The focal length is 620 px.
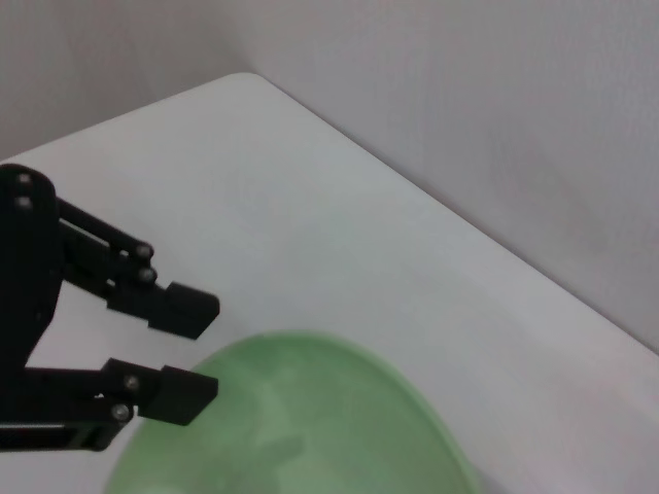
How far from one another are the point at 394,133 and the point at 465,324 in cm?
18.8

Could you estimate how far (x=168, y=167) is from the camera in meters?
0.590

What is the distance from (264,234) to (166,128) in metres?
0.199

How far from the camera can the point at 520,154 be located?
428 millimetres

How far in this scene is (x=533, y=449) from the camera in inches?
14.60

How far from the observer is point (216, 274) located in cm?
48.5

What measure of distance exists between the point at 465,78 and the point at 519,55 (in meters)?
0.053

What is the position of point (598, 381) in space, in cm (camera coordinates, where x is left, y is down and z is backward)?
(-16.8, 8.5, -40.2)

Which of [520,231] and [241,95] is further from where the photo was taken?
[241,95]

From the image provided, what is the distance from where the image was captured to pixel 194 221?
0.531 metres

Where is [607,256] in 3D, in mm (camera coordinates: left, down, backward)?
(-178, 5, -415)

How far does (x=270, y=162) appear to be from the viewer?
58.9 cm

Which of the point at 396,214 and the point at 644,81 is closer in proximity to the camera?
the point at 644,81

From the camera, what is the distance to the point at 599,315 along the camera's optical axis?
44.1 cm

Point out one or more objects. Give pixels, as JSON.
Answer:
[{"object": "plate", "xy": [299, 422]}]

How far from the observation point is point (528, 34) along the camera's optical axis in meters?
0.370

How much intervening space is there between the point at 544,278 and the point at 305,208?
0.203m

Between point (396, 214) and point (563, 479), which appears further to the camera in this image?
point (396, 214)
